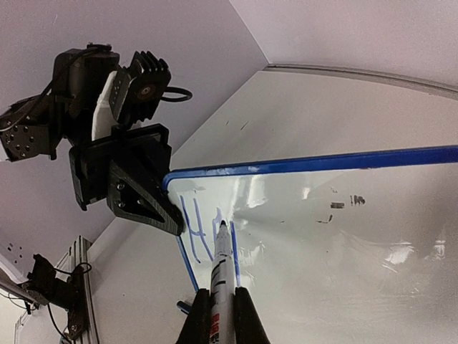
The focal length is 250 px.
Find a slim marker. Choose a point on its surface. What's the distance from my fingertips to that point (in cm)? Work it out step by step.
Where the fingertips would meet: at (228, 296), depth ≈ 9.4 cm
Slim marker: at (223, 264), depth ≈ 10.9 cm
Ahead = object depth − fingertip depth = 10.9 − 9.4 = 1.5 cm
Right of the fingertips ≈ -0.2 cm
Down from the fingertips ≈ -0.9 cm
Distance = √(ahead² + right² + down²) = √(1.5² + (-0.2)² + (-0.9)²) = 1.8 cm
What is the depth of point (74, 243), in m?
0.60
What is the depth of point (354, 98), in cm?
37.9
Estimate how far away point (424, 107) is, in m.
0.28
